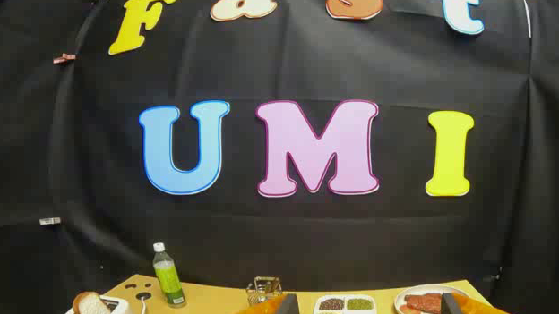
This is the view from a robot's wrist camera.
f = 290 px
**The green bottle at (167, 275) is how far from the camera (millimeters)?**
Approximately 714 mm.

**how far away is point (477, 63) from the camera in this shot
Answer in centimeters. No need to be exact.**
It's 80 cm away.

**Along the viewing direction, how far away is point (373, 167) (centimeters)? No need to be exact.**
Somewhere near 84 cm.

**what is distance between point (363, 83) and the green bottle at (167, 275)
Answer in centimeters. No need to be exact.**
About 85 cm apart.

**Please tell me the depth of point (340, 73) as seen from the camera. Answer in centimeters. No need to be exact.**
Roughly 86 cm.

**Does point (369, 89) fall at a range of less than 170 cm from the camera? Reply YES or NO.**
YES.

